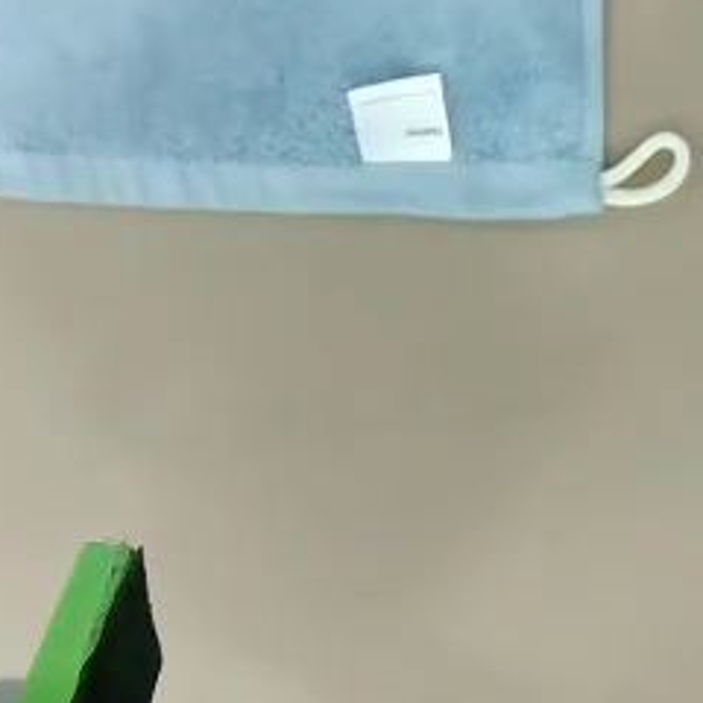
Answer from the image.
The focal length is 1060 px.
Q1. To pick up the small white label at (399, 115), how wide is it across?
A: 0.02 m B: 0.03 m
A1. B

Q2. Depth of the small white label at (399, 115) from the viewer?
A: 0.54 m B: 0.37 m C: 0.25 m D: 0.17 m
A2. B

